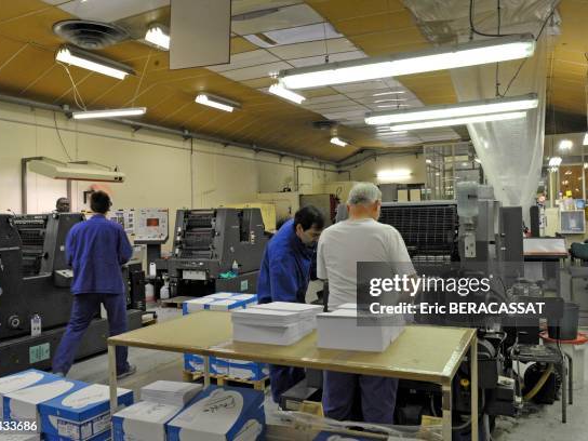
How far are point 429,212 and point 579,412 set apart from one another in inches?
70.4

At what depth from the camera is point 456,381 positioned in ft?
8.28

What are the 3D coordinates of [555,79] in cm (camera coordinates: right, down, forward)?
(427, -231, 768)

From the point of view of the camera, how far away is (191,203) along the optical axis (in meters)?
9.73

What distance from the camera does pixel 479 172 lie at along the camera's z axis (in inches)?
367

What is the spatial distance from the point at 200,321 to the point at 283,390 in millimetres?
887

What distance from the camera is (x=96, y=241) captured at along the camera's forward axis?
3.94m

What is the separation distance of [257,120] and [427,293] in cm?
772

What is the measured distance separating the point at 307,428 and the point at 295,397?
1.57 ft

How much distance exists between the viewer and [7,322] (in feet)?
13.2

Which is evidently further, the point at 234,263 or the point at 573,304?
the point at 234,263

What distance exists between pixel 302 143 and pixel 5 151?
296 inches

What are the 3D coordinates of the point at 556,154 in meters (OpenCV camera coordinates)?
(5.83, -1.48, 10.44)

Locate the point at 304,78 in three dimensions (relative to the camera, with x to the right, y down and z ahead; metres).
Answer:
(0.09, -1.22, 4.05)

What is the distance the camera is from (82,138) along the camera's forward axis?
7398 millimetres

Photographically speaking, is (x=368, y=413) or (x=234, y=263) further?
(x=234, y=263)

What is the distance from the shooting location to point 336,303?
99.1 inches

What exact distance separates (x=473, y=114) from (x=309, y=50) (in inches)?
90.1

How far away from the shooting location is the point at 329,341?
1.80 m

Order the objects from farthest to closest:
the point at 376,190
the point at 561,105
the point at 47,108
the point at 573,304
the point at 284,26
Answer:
the point at 561,105
the point at 47,108
the point at 284,26
the point at 573,304
the point at 376,190

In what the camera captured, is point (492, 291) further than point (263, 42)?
No

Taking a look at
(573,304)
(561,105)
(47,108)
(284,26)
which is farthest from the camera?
(561,105)

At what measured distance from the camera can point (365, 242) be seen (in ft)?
7.92
